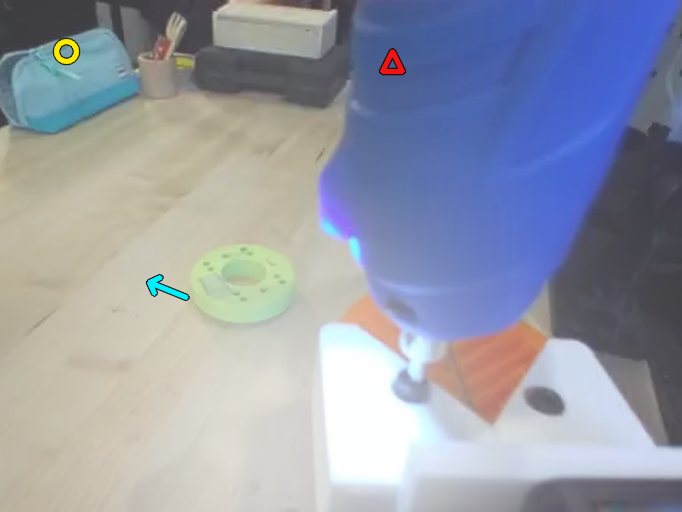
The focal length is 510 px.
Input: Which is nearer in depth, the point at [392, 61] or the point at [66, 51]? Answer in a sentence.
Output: Between the point at [392, 61] and the point at [66, 51], the lens is nearest to the point at [392, 61].
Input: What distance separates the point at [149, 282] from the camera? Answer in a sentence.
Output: The point at [149, 282] lies at roughly 431 mm from the camera.
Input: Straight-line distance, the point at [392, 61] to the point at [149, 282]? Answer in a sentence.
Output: The distance from the point at [392, 61] to the point at [149, 282] is 382 mm.
